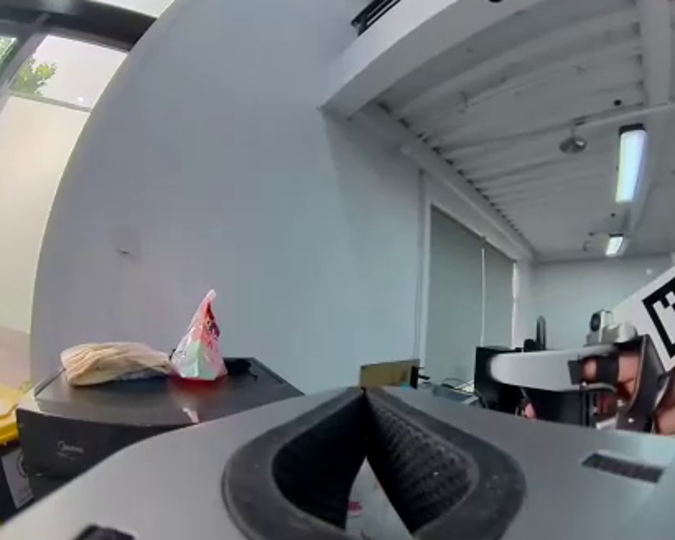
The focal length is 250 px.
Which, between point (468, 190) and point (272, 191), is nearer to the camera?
point (272, 191)

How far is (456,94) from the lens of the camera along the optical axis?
145.1 centimetres

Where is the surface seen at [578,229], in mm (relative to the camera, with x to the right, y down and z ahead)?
(3895, -680, 2930)

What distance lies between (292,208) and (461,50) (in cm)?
143.3

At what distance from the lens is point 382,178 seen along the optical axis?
1.825 meters

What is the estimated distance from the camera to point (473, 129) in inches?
68.10

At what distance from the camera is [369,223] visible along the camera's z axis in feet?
5.609

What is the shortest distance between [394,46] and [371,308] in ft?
5.124

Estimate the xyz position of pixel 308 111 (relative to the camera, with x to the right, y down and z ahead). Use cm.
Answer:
(-20.5, -102.8, 145.8)

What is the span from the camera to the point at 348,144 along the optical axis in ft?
5.380

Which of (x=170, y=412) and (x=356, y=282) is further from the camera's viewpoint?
(x=356, y=282)

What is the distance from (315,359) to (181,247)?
0.905m

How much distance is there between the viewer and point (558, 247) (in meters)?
3.449

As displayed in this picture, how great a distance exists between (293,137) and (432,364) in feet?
7.523

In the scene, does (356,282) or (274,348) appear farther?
(356,282)

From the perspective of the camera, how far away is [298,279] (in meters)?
1.365

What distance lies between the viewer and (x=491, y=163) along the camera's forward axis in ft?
6.922
